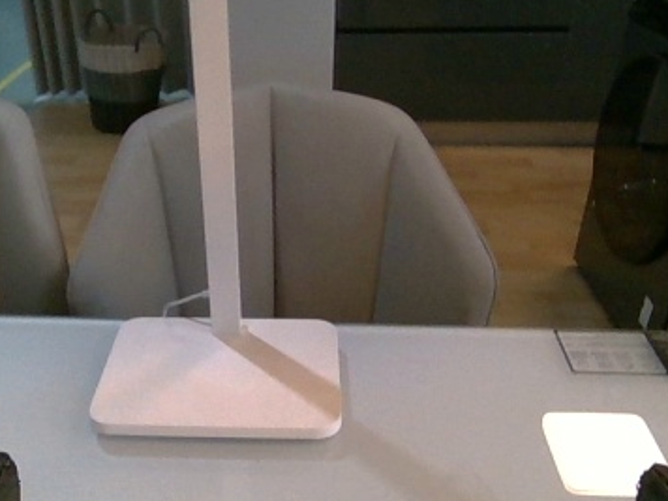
lens-to-spot at pixel (430, 216) distance: 934 mm
extra camera distance the spot at pixel (162, 276) compared to the spot at pixel (402, 413): 240 mm
the spot at pixel (289, 169) → the spot at pixel (402, 413) length: 414 mm
